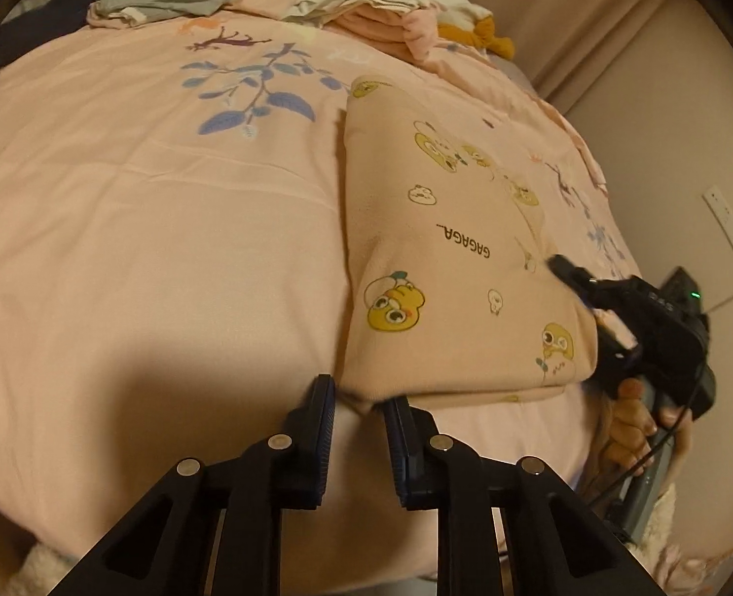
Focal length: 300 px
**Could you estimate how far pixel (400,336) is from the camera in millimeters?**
approximately 113 millimetres

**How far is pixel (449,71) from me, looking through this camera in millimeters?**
approximately 477 millimetres

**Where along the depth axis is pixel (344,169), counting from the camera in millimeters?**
approximately 180 millimetres

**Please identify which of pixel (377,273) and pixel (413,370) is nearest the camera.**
pixel (413,370)

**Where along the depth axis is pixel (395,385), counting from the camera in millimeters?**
approximately 107 millimetres

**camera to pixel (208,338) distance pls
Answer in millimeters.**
approximately 102 millimetres

